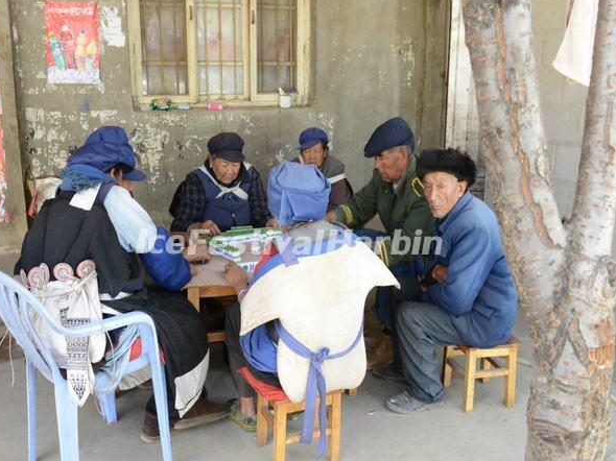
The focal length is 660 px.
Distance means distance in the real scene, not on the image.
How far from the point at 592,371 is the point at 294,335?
4.50 feet

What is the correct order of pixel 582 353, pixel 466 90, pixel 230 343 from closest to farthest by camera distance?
1. pixel 582 353
2. pixel 230 343
3. pixel 466 90

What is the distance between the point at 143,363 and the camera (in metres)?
2.84

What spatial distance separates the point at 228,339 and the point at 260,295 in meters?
0.68

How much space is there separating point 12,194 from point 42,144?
0.50 m

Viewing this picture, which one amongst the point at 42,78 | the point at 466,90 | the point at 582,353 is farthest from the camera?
the point at 466,90

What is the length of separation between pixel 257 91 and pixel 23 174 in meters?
2.25

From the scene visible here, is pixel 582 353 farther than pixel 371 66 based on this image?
No

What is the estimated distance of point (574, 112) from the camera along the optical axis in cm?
450

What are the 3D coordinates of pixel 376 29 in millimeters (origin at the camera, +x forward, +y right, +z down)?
(6459, 658, -1939)

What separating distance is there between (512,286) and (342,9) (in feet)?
12.8

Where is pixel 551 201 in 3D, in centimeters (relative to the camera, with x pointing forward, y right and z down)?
(148, 54, -6)

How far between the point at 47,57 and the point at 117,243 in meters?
3.41

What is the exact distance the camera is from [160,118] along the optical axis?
5950 mm

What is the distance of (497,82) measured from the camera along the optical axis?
1428mm

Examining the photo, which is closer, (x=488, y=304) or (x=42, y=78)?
(x=488, y=304)

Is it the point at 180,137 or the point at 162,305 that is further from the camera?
the point at 180,137

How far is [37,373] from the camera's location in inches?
152

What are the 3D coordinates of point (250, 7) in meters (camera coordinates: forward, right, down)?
(6.11, -0.53, -2.04)

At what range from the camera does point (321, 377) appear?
275 cm

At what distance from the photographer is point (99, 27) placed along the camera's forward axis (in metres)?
5.62

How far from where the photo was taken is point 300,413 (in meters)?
3.41

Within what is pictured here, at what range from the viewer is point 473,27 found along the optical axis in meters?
1.43
